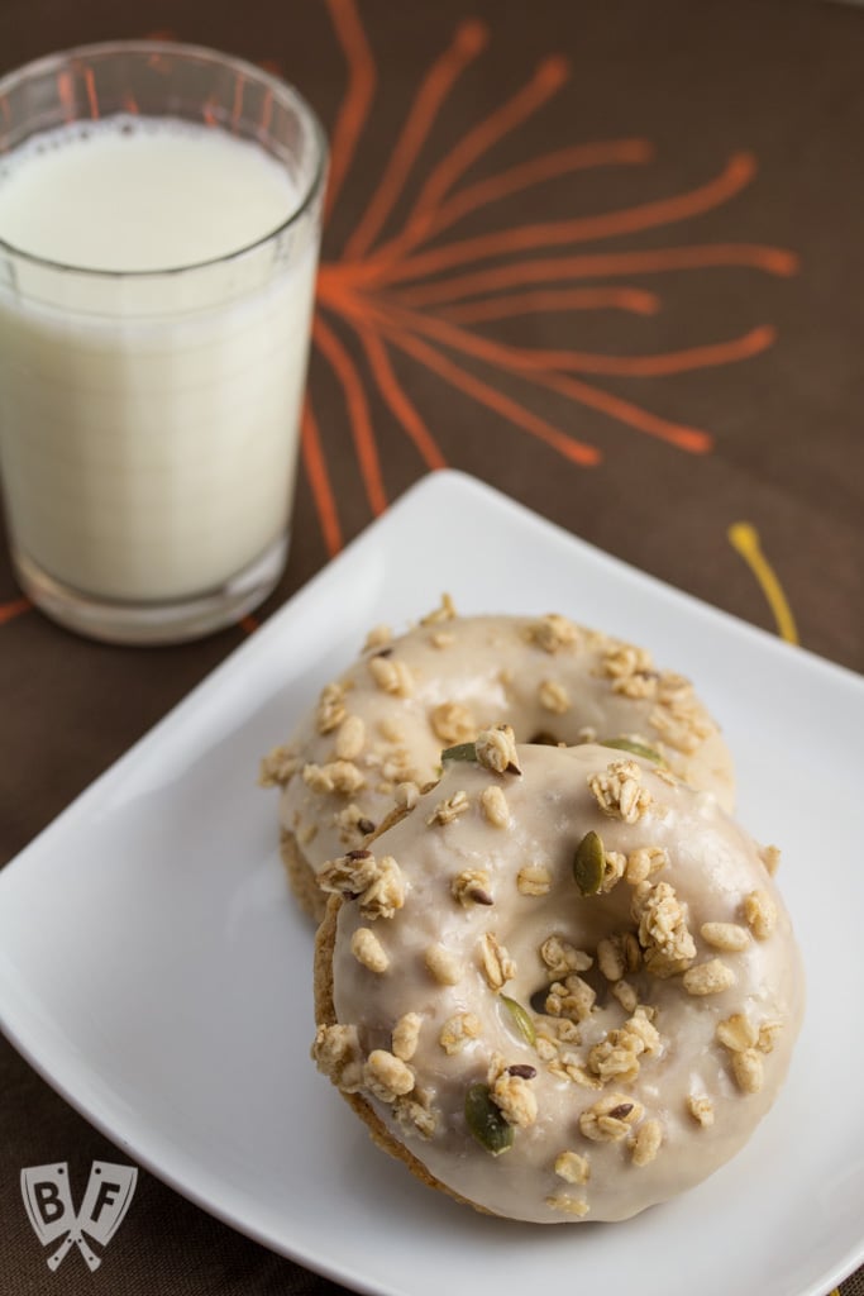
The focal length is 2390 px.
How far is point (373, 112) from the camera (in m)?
0.686
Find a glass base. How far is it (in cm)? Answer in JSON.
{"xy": [152, 613], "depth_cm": 53.6}
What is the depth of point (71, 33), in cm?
68.1
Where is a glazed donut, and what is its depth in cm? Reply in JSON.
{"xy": [557, 982], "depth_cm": 42.5}
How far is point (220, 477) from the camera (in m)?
0.513
